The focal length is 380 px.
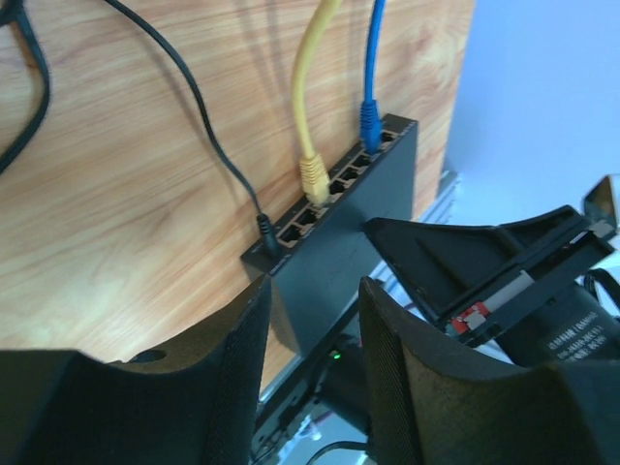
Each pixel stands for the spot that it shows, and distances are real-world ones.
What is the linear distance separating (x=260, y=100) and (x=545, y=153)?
1.288 ft

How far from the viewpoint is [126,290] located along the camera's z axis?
154mm

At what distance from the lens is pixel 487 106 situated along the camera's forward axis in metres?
0.438

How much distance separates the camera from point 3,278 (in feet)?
0.378

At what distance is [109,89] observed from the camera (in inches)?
4.69

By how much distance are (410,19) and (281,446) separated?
359 millimetres

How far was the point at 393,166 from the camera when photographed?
260 mm

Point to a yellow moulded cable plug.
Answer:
(312, 176)

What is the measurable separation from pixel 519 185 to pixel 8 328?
0.511 meters

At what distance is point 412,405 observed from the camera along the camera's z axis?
63mm

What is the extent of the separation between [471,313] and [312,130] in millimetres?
131

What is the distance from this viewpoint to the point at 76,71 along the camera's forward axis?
11.0 cm

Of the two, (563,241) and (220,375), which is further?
(563,241)

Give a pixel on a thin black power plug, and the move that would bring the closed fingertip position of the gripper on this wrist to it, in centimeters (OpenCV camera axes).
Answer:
(263, 232), offset (-2.5, -2.2, 3.9)

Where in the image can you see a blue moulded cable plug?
(369, 121)

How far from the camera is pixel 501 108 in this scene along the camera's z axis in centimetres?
43.0

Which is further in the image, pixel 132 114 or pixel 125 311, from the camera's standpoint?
pixel 125 311

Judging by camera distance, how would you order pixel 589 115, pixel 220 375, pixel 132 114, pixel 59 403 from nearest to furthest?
pixel 59 403, pixel 220 375, pixel 132 114, pixel 589 115

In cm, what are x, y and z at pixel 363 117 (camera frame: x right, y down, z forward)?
(2.9, -7.2, 23.0)

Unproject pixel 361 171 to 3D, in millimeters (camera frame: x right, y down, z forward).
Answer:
(28, -40, 238)
